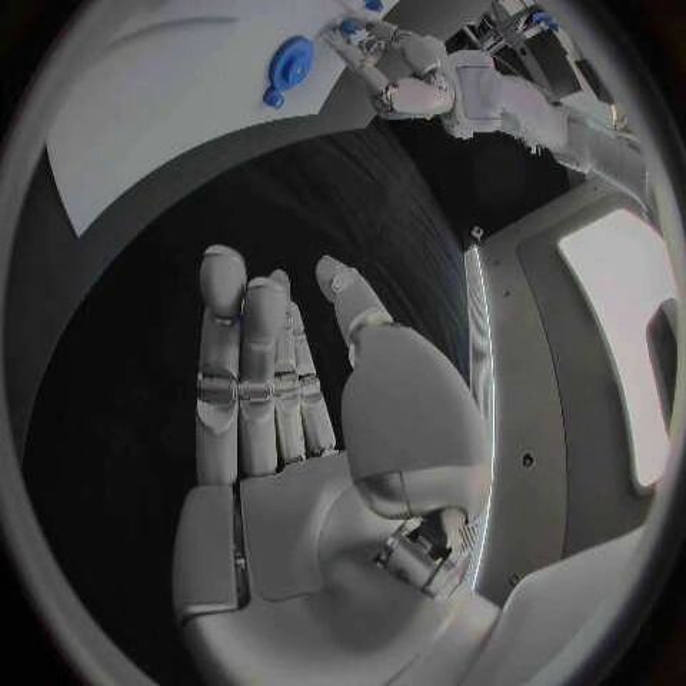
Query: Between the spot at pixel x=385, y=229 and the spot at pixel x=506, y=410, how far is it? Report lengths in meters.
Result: approximately 1.590 m
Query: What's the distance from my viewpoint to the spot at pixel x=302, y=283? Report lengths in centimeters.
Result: approximately 72.6 cm
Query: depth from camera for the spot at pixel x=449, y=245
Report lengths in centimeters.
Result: approximately 214.9 cm
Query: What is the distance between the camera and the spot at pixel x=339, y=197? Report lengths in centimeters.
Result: approximately 97.1 cm
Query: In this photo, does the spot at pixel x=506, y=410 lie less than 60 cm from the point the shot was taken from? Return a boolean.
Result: false
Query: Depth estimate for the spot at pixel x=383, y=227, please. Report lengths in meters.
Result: approximately 1.177 m
